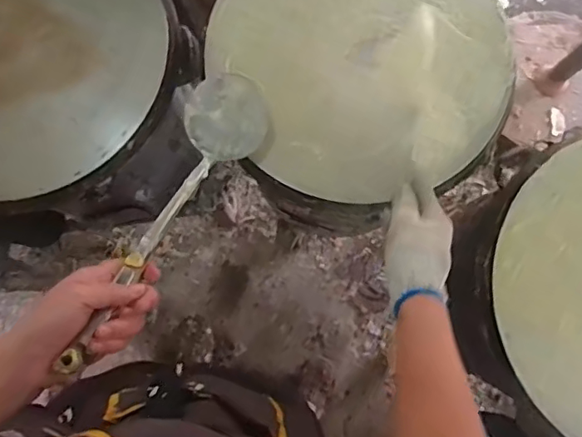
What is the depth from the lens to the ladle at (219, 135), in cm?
54.0
